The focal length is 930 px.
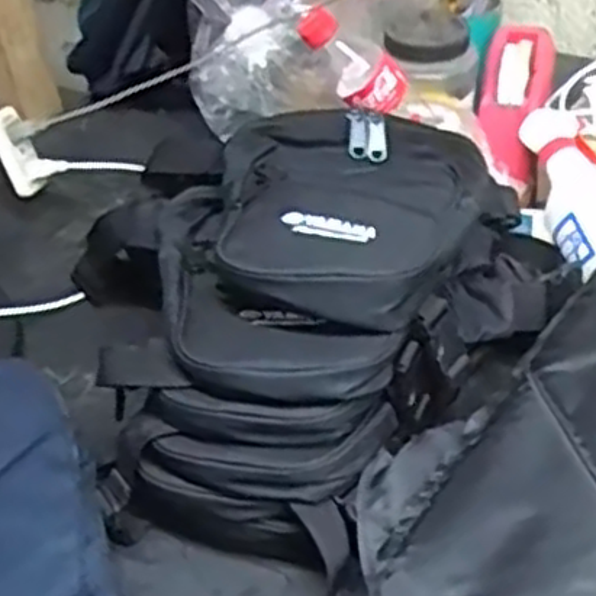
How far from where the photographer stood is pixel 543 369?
631 millimetres

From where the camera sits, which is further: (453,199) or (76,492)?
(453,199)

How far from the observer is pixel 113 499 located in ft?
2.03

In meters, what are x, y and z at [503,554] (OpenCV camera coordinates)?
(0.114, 0.141, 0.495)

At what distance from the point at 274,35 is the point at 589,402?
1.612ft

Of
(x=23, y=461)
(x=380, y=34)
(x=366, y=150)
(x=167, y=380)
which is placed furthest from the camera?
(x=380, y=34)

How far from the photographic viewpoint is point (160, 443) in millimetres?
594

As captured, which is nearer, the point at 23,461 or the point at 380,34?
the point at 23,461

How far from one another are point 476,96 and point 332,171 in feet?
0.99

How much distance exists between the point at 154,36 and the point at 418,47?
0.32 m

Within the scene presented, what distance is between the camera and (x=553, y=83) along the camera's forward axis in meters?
1.00

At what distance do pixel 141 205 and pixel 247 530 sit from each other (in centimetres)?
32.4

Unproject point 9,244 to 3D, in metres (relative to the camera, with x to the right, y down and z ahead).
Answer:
(-0.280, -0.049, 0.943)

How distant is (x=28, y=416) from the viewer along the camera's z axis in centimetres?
67.1

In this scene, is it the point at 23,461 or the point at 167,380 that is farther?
the point at 23,461

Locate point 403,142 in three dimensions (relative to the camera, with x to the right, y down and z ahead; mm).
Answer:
(84, -120, 749)

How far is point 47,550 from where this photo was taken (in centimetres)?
59.0

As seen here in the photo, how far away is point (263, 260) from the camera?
1.929 ft

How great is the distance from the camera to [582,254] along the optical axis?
2.558 ft

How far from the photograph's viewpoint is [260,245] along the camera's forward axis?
603 millimetres

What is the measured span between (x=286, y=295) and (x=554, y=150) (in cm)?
37.8

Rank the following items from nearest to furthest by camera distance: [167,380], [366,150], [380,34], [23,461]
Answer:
1. [167,380]
2. [23,461]
3. [366,150]
4. [380,34]

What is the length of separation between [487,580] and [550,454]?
97 millimetres
